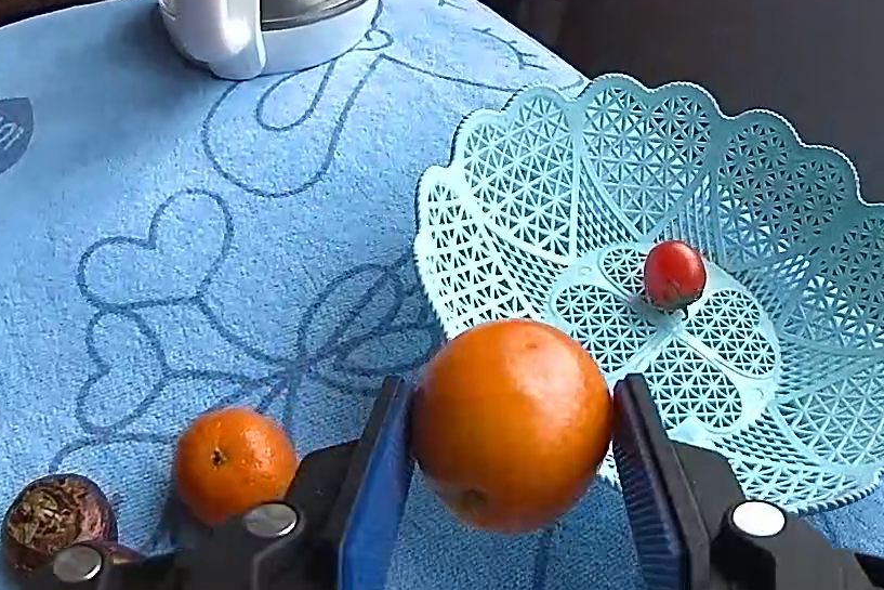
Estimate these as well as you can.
**If you subtract the horizontal image position of the mandarin at <235, 462> from that of the big orange at <513, 427>, measured from the left edge, is the result positive?**
Yes.

**Answer false or true: the dark round fruit at <58, 522> is to the left of the mandarin at <235, 462>.**
True.

**If a cover slid in from the right edge of the image, would the dark round fruit at <58, 522> be hidden after or before the big orange at <513, 427>?**
After.

**If the light blue lacy basket at <835, 267> must leave the photo by the nearest side, which way does it travel, right or left?**
Right.

**Suppose the mandarin at <235, 462> and the big orange at <513, 427> were shifted, keeping their distances from the camera, so it looked straight through both. Which would be at the back, the big orange at <513, 427> or the mandarin at <235, 462>?**
The mandarin.

